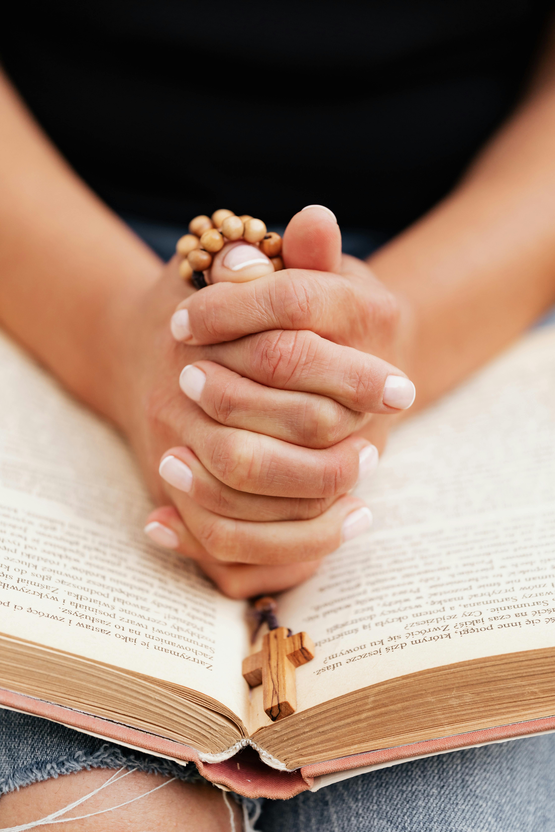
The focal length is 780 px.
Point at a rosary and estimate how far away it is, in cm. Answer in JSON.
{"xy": [216, 240], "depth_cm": 29.0}
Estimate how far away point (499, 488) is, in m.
0.338
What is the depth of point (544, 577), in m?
0.278
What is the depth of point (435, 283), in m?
0.387
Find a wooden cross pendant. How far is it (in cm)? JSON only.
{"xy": [278, 670], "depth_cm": 26.7}
